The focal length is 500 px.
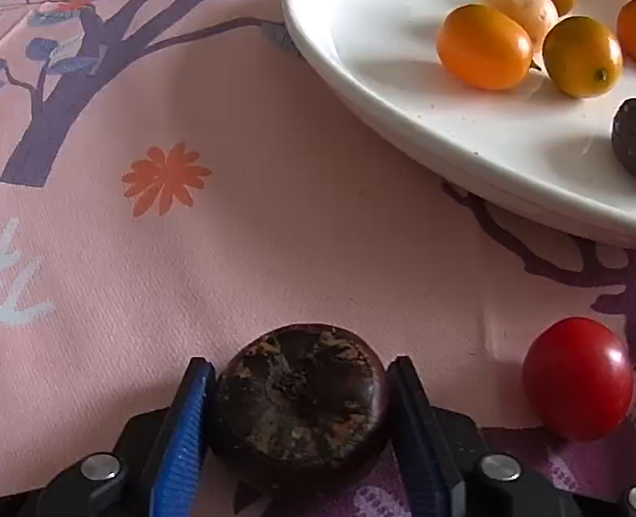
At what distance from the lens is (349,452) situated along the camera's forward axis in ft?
0.31

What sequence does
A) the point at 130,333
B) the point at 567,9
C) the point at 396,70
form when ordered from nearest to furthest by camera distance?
the point at 130,333
the point at 396,70
the point at 567,9

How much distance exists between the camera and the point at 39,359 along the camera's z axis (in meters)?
0.13

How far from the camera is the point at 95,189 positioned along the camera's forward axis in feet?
0.55

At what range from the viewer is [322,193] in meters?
0.17

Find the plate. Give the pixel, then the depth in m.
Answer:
(388, 57), 0.211 m

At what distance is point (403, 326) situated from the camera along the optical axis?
0.14 metres

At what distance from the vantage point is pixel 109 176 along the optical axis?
0.17m

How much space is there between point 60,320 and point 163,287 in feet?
0.11

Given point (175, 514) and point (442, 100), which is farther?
point (442, 100)

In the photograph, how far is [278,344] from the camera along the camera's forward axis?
111mm

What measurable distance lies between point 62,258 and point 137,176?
0.04 metres

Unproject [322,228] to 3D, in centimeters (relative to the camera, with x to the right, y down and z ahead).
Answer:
(0.2, -0.9, 15.7)

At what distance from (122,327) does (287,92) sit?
11.8cm

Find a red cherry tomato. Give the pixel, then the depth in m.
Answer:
(577,389), 0.105 m

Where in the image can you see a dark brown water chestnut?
(301,415)

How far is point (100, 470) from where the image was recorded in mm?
73

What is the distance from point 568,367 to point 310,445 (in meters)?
0.06

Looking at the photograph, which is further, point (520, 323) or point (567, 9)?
point (567, 9)

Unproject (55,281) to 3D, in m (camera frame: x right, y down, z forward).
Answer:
(-0.082, 0.007, 0.142)
